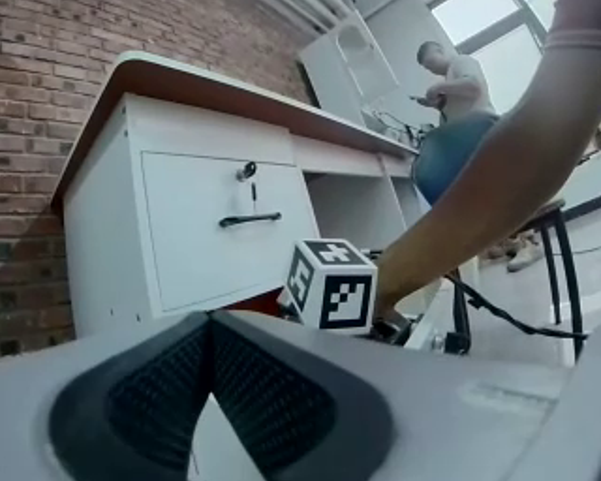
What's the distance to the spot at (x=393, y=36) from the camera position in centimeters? 271.5
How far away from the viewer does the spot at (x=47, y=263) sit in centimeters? 53.1
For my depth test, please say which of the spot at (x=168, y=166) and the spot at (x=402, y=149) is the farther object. spot at (x=402, y=149)
